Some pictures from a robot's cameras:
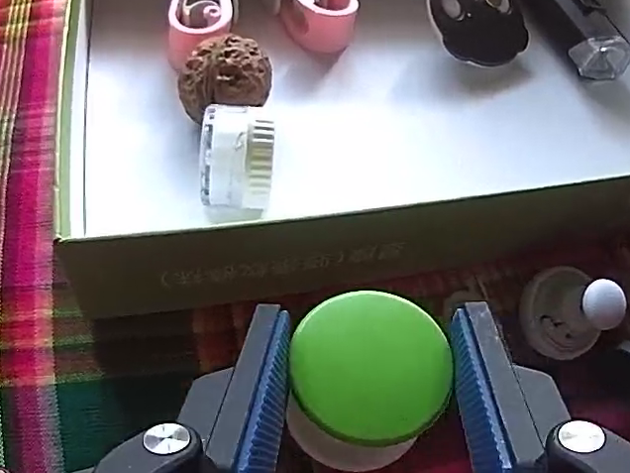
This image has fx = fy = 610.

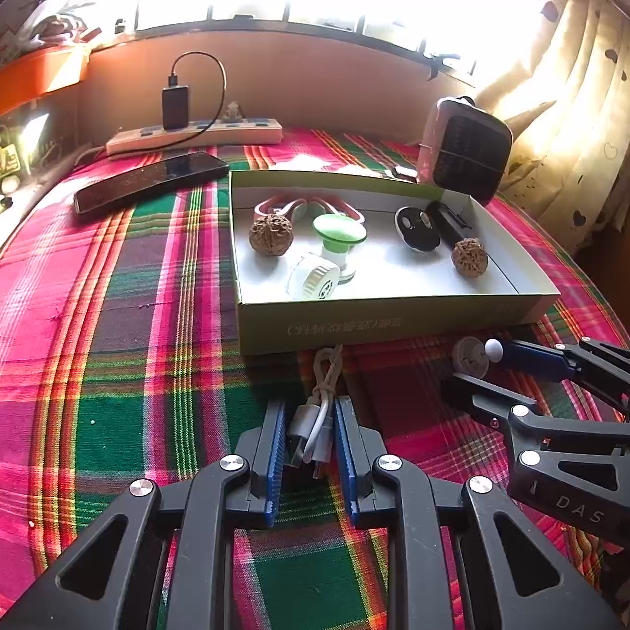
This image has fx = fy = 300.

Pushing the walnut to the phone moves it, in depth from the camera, farther
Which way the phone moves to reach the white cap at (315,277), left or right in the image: right.
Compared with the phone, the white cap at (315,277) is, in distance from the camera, closer.
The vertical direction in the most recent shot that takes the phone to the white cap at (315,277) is down.
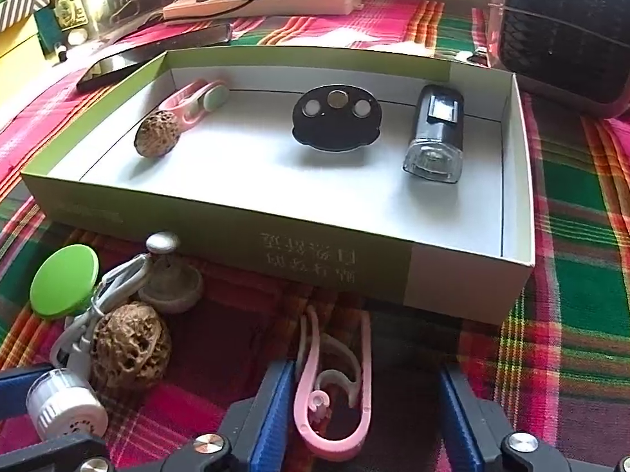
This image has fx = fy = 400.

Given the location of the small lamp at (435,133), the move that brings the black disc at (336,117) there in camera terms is 4.7 cm to the right, 1.4 cm down and 1.7 cm back.
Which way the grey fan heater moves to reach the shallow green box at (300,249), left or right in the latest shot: left.
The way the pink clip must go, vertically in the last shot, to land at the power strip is up.
